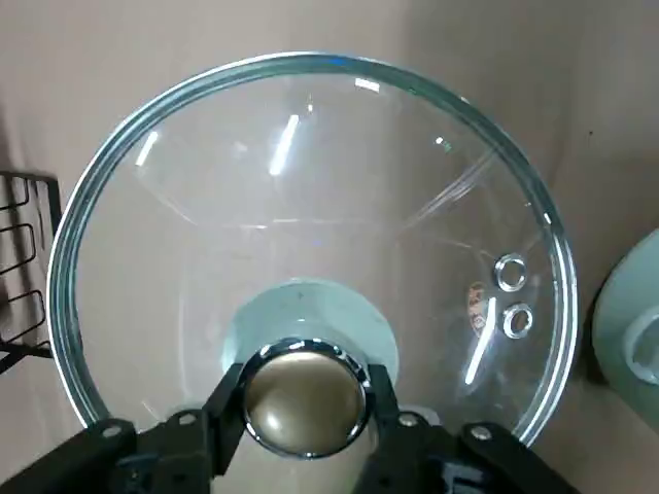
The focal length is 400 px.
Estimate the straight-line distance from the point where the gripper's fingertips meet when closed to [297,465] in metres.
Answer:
0.368

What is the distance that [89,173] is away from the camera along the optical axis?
172mm

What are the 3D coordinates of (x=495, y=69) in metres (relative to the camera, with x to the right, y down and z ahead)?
(0.148, -0.165, 0.357)

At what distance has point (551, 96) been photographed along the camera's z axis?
36.1 cm

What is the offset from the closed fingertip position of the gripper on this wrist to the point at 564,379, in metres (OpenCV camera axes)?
(0.120, 0.010, 0.033)

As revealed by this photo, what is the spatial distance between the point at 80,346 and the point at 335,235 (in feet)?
0.787

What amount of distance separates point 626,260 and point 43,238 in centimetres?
61.3

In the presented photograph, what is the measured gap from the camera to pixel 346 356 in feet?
0.439

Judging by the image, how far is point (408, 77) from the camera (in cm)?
18.2

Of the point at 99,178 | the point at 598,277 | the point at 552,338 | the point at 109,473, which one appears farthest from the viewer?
the point at 598,277

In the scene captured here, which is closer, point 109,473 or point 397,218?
point 109,473

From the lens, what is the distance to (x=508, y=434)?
3.91 inches

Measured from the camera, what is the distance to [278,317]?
0.498ft

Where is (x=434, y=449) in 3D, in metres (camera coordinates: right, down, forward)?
(0.026, 0.050, 0.100)

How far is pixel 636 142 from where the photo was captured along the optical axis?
0.367 m

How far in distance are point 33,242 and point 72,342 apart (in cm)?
34.5

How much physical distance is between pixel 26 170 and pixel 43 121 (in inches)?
2.34

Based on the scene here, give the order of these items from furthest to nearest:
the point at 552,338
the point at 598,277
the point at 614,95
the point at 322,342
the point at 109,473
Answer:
the point at 598,277, the point at 614,95, the point at 552,338, the point at 322,342, the point at 109,473

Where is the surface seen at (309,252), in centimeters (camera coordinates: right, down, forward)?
(-2.2, 0.0, 39.5)

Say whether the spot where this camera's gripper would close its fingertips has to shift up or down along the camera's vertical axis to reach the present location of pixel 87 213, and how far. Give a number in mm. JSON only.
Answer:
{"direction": "up", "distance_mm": 68}

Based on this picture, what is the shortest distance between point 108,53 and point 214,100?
232 millimetres

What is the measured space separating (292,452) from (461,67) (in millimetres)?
352

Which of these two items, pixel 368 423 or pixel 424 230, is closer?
pixel 368 423

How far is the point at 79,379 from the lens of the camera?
0.634 ft

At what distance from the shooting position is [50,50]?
15.07 inches

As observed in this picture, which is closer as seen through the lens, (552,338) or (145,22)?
(552,338)

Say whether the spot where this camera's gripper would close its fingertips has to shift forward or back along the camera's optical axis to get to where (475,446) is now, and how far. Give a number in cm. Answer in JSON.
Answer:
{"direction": "back", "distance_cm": 6.1}
